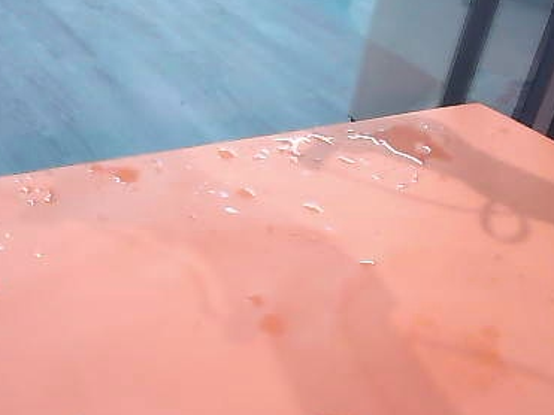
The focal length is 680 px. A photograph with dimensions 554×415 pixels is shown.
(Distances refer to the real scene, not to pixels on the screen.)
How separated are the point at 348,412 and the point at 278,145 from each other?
0.292 m

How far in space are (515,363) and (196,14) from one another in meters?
2.874

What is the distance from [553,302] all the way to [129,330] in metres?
0.280

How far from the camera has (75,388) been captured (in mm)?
332

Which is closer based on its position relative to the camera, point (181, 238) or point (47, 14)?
point (181, 238)

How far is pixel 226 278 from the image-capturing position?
1.386 feet

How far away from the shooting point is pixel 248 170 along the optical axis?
1.782ft

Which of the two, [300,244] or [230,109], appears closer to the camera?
[300,244]

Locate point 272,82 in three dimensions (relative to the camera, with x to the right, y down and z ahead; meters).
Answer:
(-0.017, -0.473, 2.547)

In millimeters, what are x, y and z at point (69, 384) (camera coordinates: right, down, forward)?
(-101, 86, 334)

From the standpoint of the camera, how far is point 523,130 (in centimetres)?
70.8

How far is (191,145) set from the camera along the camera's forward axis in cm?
203.0

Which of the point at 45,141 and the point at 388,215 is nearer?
the point at 388,215

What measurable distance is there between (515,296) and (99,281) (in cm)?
27.1

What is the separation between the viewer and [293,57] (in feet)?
9.197

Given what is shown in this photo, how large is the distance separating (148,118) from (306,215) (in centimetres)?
170.3

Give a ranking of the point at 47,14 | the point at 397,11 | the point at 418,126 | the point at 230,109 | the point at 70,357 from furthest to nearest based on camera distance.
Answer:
the point at 47,14 > the point at 230,109 > the point at 397,11 > the point at 418,126 > the point at 70,357

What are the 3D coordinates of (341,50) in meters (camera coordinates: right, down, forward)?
(0.284, -0.697, 2.978)

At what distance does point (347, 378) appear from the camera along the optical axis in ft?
1.210

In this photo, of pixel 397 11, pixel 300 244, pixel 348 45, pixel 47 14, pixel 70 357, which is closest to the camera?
pixel 70 357

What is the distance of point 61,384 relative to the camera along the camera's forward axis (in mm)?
333

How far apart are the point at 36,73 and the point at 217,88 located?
61.2 cm

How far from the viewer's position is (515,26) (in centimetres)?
84.4
